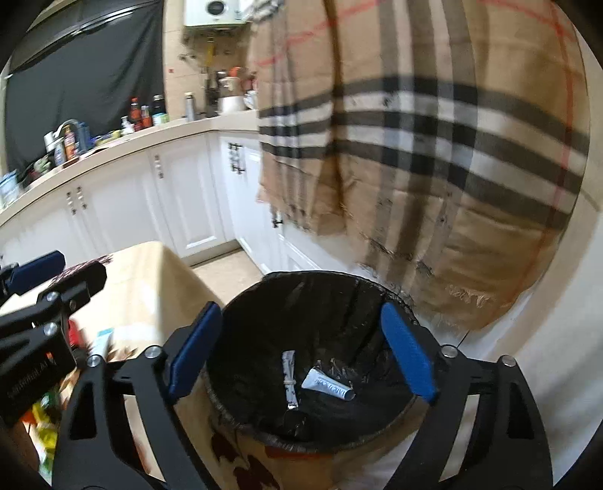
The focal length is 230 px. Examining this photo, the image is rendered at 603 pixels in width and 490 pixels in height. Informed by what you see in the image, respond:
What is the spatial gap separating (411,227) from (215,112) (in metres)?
1.394

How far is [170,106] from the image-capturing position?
1185 millimetres

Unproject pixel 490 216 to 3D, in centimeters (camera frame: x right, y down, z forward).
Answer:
(16.9, -2.4, 15.9)

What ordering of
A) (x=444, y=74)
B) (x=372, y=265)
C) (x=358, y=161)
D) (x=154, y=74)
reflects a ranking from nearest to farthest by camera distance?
(x=444, y=74)
(x=358, y=161)
(x=372, y=265)
(x=154, y=74)

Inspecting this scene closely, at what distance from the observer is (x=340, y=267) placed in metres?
0.513

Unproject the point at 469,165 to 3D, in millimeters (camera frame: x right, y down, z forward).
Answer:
(151, -70, 162)

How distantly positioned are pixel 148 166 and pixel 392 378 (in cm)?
117.7

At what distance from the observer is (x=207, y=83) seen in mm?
1078

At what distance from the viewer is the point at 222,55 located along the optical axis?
1.142 metres

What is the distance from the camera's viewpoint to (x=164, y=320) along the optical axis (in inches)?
8.02

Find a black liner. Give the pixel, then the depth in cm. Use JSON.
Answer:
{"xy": [339, 301], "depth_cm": 37.4}

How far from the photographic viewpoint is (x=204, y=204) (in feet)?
3.721

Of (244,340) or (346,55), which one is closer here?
(346,55)

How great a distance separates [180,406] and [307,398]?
266 mm

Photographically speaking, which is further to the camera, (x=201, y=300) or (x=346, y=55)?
(x=201, y=300)

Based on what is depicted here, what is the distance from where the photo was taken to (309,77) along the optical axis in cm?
28.1

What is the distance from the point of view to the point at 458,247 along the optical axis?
19.7 cm

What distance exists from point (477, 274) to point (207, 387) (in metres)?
0.310

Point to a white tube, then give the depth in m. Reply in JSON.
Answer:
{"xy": [326, 388], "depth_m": 0.350}
